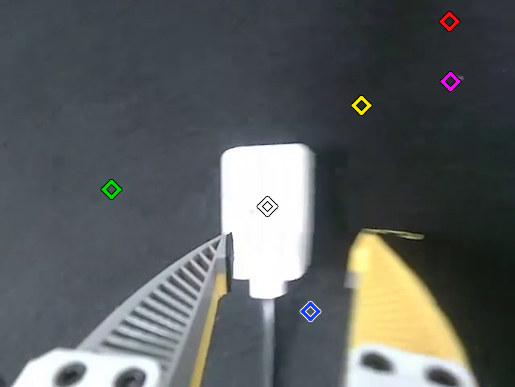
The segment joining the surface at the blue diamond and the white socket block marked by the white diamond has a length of 2 inches.
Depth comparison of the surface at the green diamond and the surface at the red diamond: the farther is the surface at the green diamond.
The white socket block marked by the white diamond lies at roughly 5 inches from the camera.
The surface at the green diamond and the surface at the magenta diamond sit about 6 inches from each other.
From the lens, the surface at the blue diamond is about 6 inches away.
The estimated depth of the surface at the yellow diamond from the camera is 6 inches.
